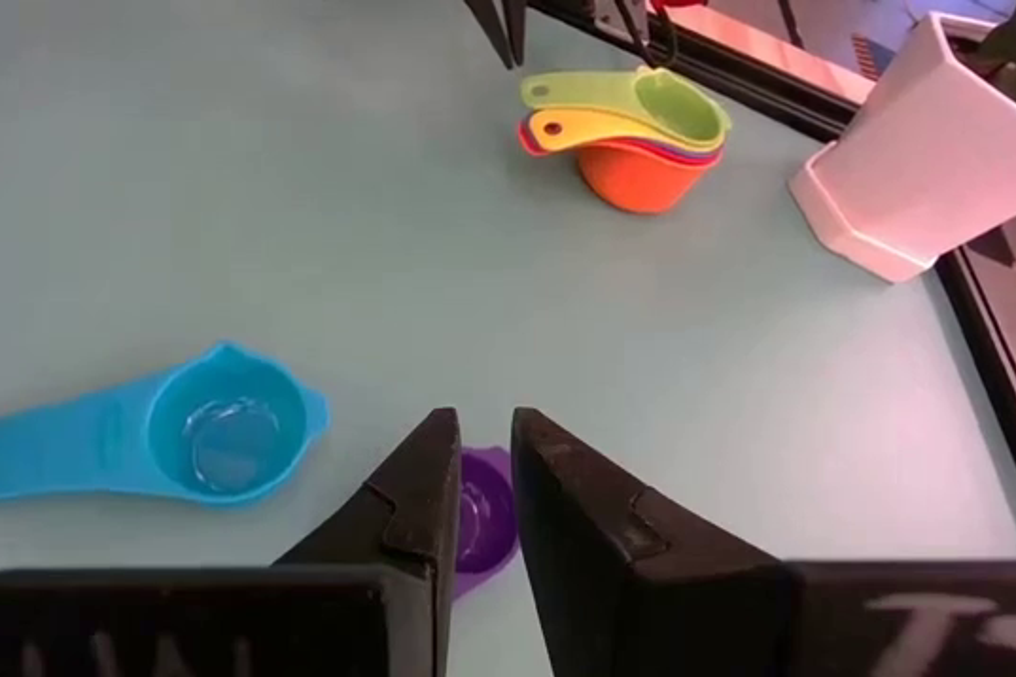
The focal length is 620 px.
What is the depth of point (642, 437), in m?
0.323
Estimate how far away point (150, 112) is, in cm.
33.9
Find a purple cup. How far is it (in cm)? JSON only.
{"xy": [487, 547], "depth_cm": 25.4}
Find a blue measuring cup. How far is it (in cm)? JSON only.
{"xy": [197, 433], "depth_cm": 24.5}
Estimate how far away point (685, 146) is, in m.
0.367
